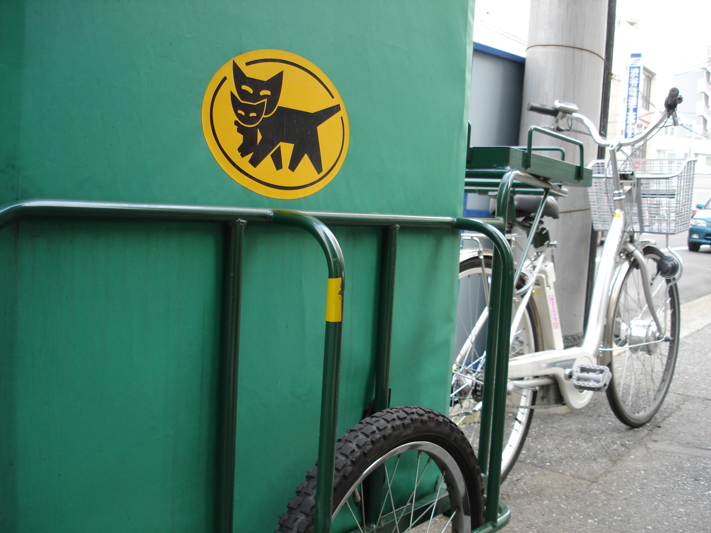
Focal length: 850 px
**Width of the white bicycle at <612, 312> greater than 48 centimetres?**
yes

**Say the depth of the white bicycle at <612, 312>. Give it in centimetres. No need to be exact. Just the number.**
238

